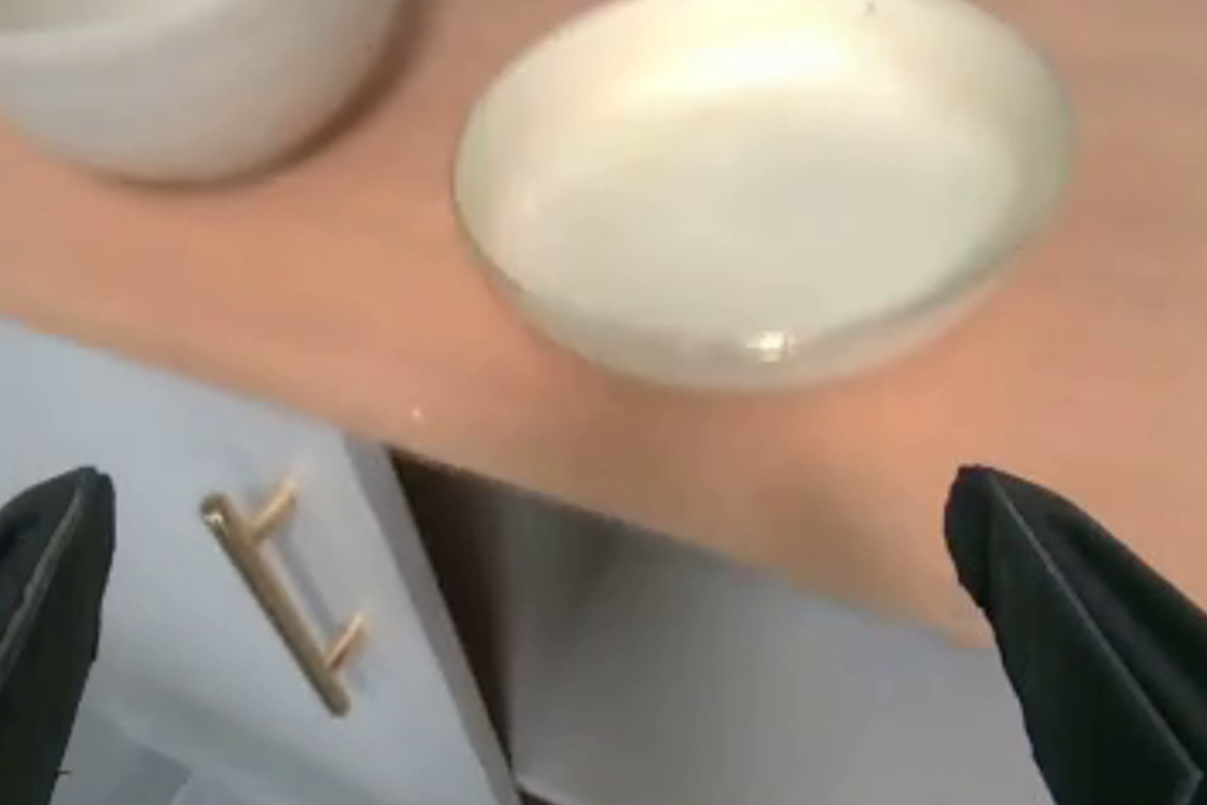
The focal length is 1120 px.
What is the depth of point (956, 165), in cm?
28.0
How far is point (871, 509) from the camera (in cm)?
23.9
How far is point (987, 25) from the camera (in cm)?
27.2
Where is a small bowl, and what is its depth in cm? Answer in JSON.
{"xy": [758, 168], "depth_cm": 29.9}
